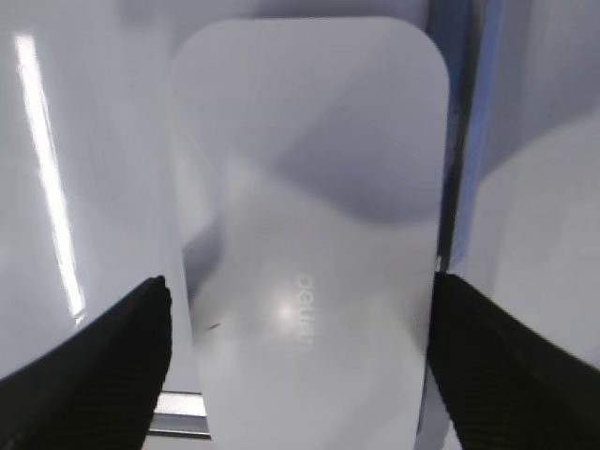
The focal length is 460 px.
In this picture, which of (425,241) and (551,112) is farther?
(551,112)

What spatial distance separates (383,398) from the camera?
12.8cm

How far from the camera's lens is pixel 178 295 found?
6.41 inches

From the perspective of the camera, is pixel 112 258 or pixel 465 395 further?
pixel 112 258

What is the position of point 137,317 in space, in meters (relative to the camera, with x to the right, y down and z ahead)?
(-0.035, 0.023, 0.097)

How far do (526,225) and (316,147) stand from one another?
0.275 feet

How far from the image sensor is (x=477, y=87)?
126mm

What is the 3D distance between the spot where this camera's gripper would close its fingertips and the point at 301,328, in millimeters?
6

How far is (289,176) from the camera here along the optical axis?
106 mm

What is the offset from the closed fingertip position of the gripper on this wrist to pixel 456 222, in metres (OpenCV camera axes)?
(0.048, -0.021, 0.020)

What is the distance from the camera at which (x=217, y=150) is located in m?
0.106

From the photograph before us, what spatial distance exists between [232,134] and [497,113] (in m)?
0.080

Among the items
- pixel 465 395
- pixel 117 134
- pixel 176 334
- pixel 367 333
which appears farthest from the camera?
pixel 176 334

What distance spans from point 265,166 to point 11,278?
0.386 ft

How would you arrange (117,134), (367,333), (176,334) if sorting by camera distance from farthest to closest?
(176,334), (117,134), (367,333)

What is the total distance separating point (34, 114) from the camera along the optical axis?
5.61 inches

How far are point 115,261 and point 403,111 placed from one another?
0.112m

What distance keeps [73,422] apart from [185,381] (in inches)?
4.25

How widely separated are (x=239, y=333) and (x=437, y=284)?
5.2cm

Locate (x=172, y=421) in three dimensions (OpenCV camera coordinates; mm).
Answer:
(-48, 79, 172)

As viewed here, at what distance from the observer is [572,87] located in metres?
0.132

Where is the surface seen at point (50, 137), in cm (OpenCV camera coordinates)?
(-7.9, -2.2, 14.5)

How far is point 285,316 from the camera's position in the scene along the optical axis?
118mm

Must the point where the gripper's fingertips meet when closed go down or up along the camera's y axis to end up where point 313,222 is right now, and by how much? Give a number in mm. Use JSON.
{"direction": "up", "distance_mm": 22}

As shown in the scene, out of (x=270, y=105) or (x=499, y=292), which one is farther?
(x=499, y=292)

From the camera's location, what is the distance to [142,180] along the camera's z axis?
14.8cm

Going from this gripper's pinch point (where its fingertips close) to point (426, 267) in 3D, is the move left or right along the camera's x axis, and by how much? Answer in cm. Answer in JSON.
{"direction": "right", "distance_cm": 3.1}
